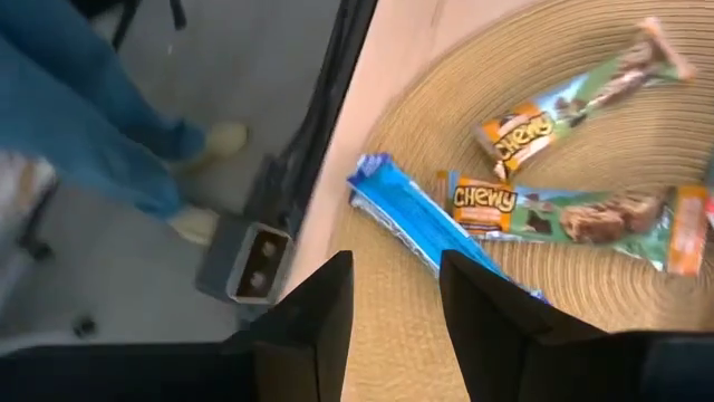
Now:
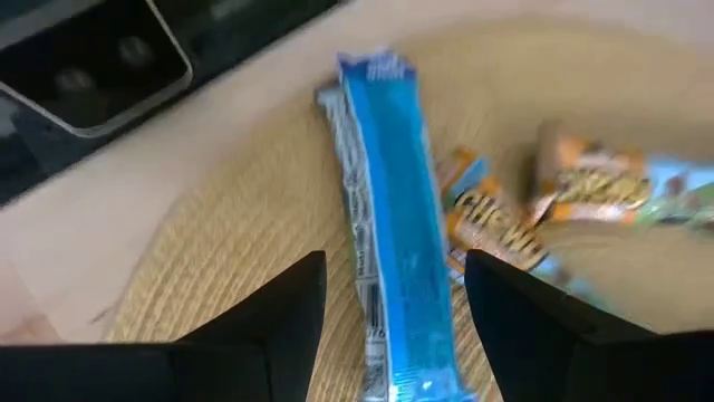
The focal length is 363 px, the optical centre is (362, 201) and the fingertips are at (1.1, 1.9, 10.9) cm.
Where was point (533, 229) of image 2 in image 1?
[506, 182]
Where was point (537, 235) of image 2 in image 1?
[506, 186]
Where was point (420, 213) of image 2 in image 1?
[436, 224]
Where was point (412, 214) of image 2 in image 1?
[433, 227]
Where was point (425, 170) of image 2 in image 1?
[426, 202]
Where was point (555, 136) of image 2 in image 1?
[477, 131]
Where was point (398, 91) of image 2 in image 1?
[384, 173]
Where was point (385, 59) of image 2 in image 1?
[368, 161]
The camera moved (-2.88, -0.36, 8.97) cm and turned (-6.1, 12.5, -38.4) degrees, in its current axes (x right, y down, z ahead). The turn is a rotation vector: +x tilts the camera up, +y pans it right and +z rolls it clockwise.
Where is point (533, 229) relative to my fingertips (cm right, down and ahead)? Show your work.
Same point in image 1: (506, 182)
Lens distortion: small
Corrected for the turn = (506, 182) rotated by (6.1, -12.5, 38.4) degrees = (420, 212)
Disparity in x = 420 − 533 = -113 px
Pixels from centre = 420 − 362 = 58 px
Depth = (focal length × move right − pixels from centre × move ahead) / disparity = (363 × (-2.88) − 58 × 8.97) / (-113) = (-1045.44 − 520.26) / (-113) = -1565.7 / (-113) = 13.9 cm
Right of the camera = (x − centre x) × depth / focal length = (533 − 362) × 13.9 / 363 = 6.5 cm
Down from the camera = (y − centre y) × depth / focal length = (229 − 201) × 13.9 / 363 = 1.1 cm
From the fingertips = (right, down, depth) − fingertips = (6.5, 1.1, 13.9) − (1.1, 1.9, 10.9) = (5.4, -0.8, 3.0) cm
Between the fingers? no
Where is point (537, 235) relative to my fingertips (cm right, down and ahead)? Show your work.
Same point in image 1: (506, 186)
Lens distortion: small
Corrected for the turn = (506, 186) rotated by (6.1, -12.5, 38.4) degrees = (417, 215)
Disparity in x = 417 − 537 = -120 px
Pixels from centre = 417 − 362 = 55 px
Depth = (focal length × move right − pixels from centre × move ahead) / disparity = (363 × (-2.88) − 55 × 8.97) / (-120) = (-1045.44 − 493.35) / (-120) = -1538.79 / (-120) = 12.8 cm
Right of the camera = (x − centre x) × depth / focal length = (537 − 362) × 12.8 / 363 = 6.2 cm
Down from the camera = (y − centre y) × depth / focal length = (235 − 201) × 12.8 / 363 = 1.2 cm
From the fingertips = (right, down, depth) − fingertips = (6.2, 1.2, 12.8) − (1.1, 1.9, 10.9) = (5.1, -0.7, 1.9) cm
Between the fingers? no
